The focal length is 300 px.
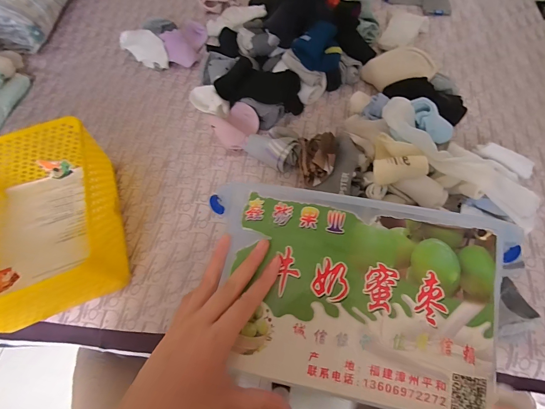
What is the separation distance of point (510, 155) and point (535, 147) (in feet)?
0.28

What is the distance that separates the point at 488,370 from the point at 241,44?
69.8 centimetres

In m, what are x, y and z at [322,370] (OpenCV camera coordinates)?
(0.044, 0.146, 0.264)

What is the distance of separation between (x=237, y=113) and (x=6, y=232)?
0.45 meters

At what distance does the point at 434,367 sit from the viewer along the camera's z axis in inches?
9.87

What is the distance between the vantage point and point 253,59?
2.059 feet

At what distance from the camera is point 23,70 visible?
0.68m

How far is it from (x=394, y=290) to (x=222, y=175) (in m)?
0.38

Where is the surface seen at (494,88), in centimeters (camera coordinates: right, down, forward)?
(45.2, -23.6, 57.6)

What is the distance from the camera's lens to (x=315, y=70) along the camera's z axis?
1.772ft

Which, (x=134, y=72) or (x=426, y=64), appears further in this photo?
(x=134, y=72)

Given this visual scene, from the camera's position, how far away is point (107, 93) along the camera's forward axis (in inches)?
26.35

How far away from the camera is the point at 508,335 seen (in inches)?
14.66

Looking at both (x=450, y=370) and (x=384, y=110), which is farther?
(x=384, y=110)

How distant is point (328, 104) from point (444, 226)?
1.325ft

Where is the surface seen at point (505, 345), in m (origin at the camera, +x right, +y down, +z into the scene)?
(0.315, 0.191, 0.393)

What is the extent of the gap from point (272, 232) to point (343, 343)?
11.9cm

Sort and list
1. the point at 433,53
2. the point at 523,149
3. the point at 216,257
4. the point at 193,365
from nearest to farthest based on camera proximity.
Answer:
1. the point at 193,365
2. the point at 216,257
3. the point at 523,149
4. the point at 433,53

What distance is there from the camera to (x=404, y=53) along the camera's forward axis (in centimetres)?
56.4

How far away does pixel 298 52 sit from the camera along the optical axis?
1.748 feet

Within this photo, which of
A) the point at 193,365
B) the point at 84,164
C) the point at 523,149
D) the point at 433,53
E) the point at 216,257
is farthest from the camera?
the point at 433,53

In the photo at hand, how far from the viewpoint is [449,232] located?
0.894ft

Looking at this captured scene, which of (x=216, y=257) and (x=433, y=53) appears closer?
(x=216, y=257)
